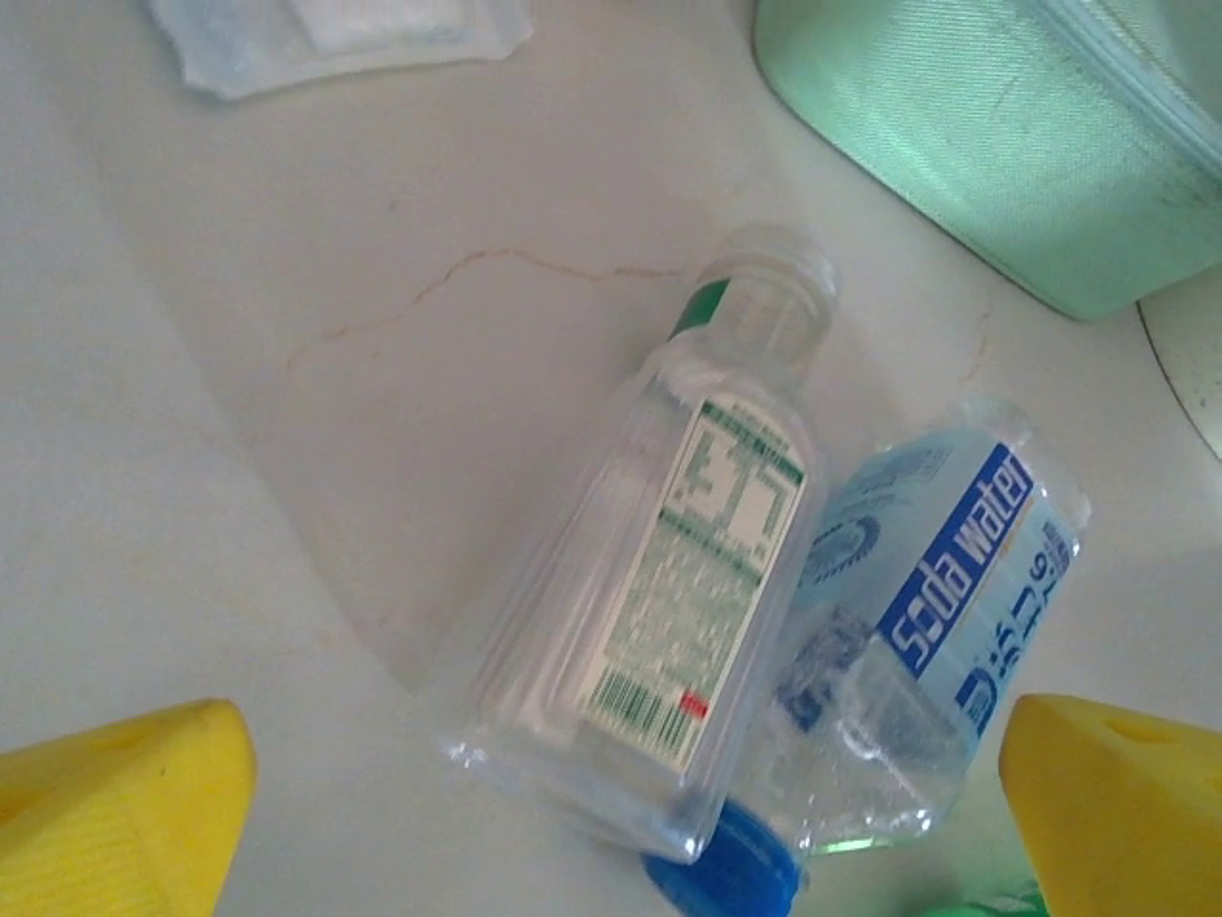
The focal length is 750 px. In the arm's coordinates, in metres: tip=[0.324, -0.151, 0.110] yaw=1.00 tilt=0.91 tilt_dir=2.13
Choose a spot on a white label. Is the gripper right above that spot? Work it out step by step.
White label: pixel (690, 597)
Going straight down, the gripper lands at: (522, 735)
Error right in the picture ~ 0.032 m
Error up in the picture ~ 0.024 m
Picture right, in the arm's axes = (cos(yaw), sin(yaw)) = (cos(1.00), sin(1.00)) = (0.540, 0.841)
Picture up, in the arm's axes = (-sin(yaw), cos(yaw)) = (-0.841, 0.540)
Move = error right * picture right + error up * picture up = 0.032 * (0.540, 0.841) + 0.024 * (-0.841, 0.540) = (-0.003, 0.040) m
Target = tip + move = (0.324, -0.151) + (-0.003, 0.040) = (0.321, -0.111) m
Length of the move = sqrt((-0.003)**2 + 0.040**2) = 0.040 m
Lined up (within 0.02 m)? 0.040 >= 0.02, so no
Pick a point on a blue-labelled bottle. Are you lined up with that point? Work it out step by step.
Blue-labelled bottle: pixel (940, 558)
Going straight down, the gripper lands at: (522, 735)
Error right in the picture ~ 0.106 m
Error up in the picture ~ 0.039 m
Picture right, in the arm's axes = (cos(yaw), sin(yaw)) = (cos(1.00), sin(1.00)) = (0.540, 0.841)
Picture up, in the arm's axes = (-sin(yaw), cos(yaw)) = (-0.841, 0.540)
Move = error right * picture right + error up * picture up = 0.106 * (0.540, 0.841) + 0.039 * (-0.841, 0.540) = (0.024, 0.110) m
Target = tip + move = (0.324, -0.151) + (0.024, 0.110) = (0.348, -0.041) m
Length of the move = sqrt(0.024**2 + 0.110**2) = 0.113 m
Lined up (within 0.02 m)? 0.113 >= 0.02, so no
